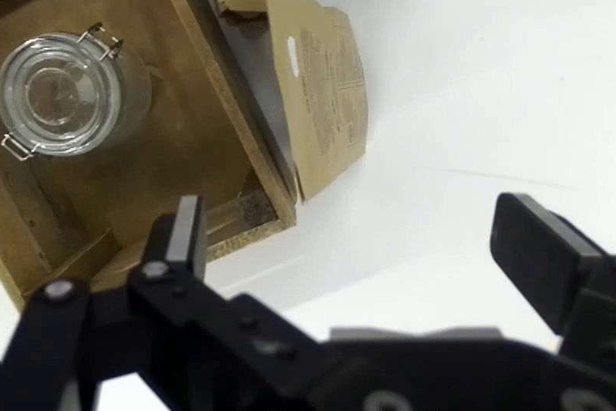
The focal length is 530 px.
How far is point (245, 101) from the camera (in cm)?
40.6
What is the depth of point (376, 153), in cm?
49.3
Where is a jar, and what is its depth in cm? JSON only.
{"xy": [74, 81], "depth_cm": 40.1}
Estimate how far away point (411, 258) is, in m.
0.504
